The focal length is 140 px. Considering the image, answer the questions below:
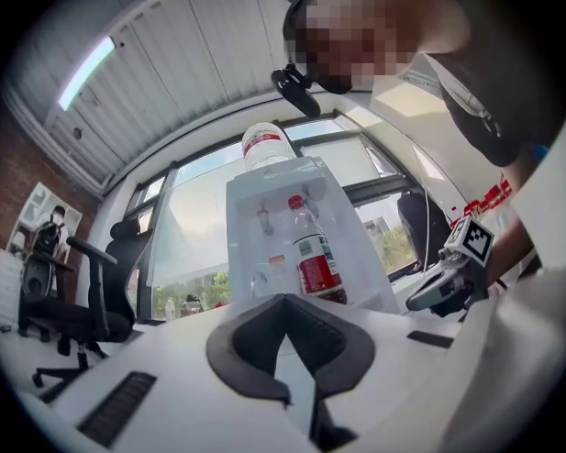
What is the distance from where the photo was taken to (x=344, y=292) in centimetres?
19.5

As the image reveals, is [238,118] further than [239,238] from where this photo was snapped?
Yes

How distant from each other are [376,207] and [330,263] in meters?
1.06

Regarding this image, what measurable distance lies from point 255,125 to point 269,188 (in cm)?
53.1

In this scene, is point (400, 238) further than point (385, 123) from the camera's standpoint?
No

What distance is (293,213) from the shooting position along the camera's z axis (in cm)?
27.4

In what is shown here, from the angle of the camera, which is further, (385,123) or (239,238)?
(385,123)

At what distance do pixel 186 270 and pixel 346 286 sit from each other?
117.3 cm

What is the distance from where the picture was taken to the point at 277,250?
28.2cm

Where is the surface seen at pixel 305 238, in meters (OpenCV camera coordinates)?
(0.036, 0.020, 0.222)

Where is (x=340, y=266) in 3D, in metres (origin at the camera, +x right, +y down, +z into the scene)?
(0.106, 0.073, 0.237)

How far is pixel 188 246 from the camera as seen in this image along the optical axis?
105.0 centimetres

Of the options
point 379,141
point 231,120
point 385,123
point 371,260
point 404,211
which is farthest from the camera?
point 231,120

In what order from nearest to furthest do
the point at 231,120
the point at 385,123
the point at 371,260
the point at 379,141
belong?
the point at 371,260
the point at 385,123
the point at 379,141
the point at 231,120

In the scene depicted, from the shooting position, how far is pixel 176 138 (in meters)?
1.54

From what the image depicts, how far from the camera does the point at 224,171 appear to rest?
143.1 centimetres

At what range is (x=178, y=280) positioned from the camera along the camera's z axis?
92.3 centimetres

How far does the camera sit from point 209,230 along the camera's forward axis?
3.545 feet

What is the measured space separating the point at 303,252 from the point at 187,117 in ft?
8.37

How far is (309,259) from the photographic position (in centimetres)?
20.6

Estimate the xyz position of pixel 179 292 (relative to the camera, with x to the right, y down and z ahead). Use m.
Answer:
(-0.818, 0.524, 0.874)

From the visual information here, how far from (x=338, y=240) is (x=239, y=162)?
1519mm

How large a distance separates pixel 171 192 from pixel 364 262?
2127mm
